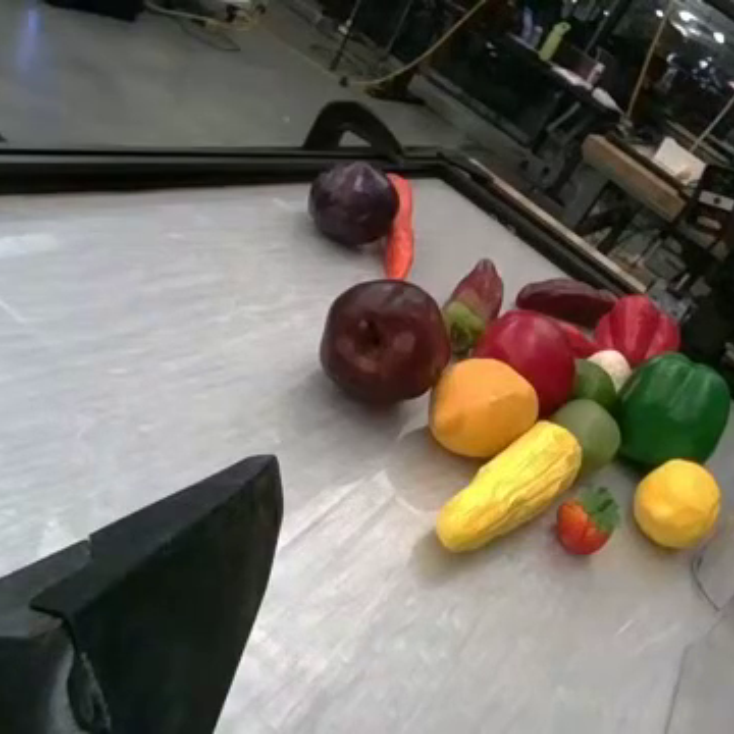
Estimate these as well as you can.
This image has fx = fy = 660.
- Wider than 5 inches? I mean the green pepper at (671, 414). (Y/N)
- N.
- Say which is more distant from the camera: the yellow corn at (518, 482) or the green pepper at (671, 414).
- The green pepper.
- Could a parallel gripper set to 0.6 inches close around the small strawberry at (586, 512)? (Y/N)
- N.
